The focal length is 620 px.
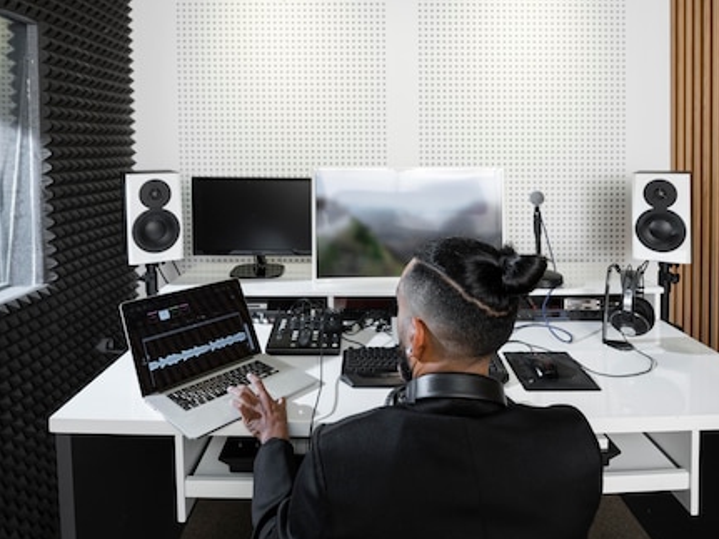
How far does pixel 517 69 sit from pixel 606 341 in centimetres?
172

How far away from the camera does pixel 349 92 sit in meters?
3.30

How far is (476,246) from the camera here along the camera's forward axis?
117 centimetres

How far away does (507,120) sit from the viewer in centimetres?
326

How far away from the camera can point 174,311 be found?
6.03ft

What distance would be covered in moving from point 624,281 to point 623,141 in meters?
1.46

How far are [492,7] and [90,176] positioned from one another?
2.19 metres

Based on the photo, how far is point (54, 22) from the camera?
8.53ft

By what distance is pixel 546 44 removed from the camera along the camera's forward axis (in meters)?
3.21

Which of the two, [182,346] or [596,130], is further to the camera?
[596,130]

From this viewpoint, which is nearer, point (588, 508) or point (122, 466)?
point (588, 508)

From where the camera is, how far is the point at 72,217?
9.06 feet

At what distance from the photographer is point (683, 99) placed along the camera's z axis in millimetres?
3105

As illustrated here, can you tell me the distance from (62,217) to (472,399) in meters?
2.23

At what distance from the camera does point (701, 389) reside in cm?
167

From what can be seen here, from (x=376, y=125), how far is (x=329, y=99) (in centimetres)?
29

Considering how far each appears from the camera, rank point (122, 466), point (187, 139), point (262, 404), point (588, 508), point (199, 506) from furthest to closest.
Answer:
point (187, 139)
point (199, 506)
point (122, 466)
point (262, 404)
point (588, 508)

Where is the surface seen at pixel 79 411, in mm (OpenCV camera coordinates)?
(-701, 354, 1634)

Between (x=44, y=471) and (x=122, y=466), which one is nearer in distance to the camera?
(x=122, y=466)

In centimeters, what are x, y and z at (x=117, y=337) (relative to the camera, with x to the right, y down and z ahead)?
(-109, 31, 291)

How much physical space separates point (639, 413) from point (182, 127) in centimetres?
272

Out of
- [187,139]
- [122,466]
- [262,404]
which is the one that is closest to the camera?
[262,404]

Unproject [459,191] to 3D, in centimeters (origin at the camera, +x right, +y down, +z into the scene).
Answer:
(39, -30, 234)
